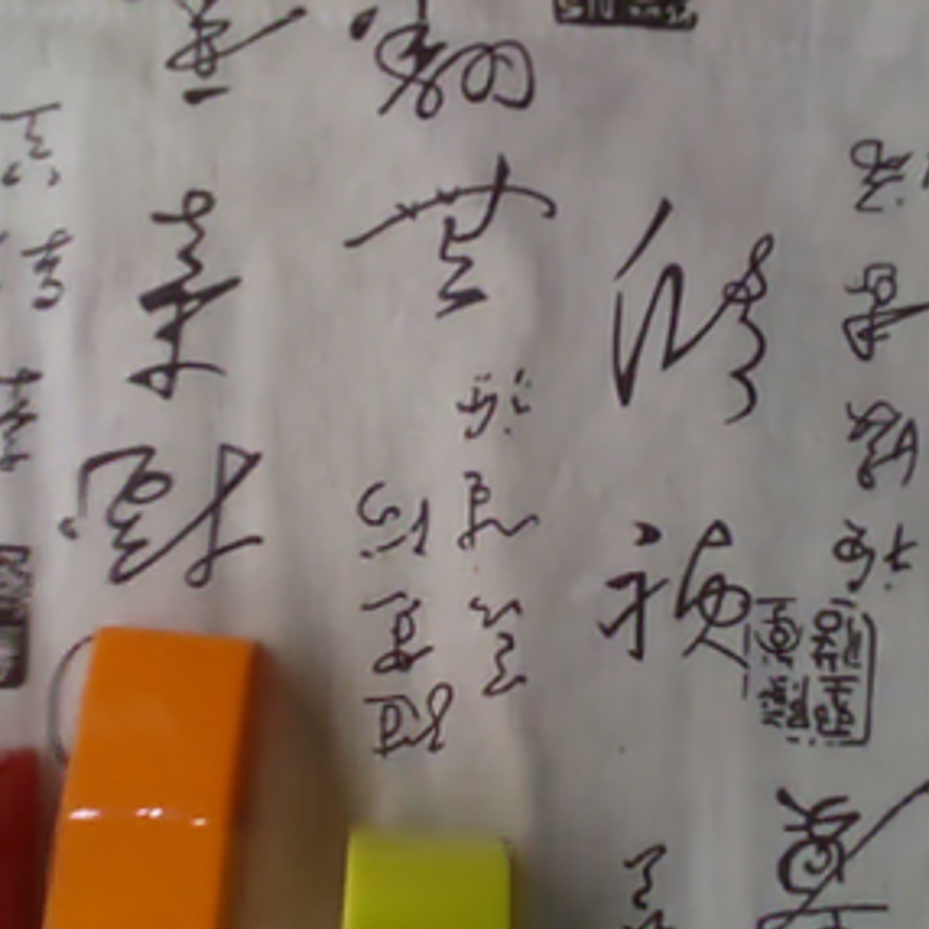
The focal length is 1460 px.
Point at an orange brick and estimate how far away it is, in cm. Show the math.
Position in the image: (144, 833)
Endpoints: (52, 846), (229, 864)
Size in pixels = √((229 - 52)² + (864 - 846)²) = 178 px
Actual size ≈ 3.3 cm
Distance = focal length × actual size / size in pixels = 1460 × 3.3 / 178 = 27.1 cm
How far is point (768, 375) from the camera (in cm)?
31.8
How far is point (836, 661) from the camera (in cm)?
31.9
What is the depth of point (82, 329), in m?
0.312
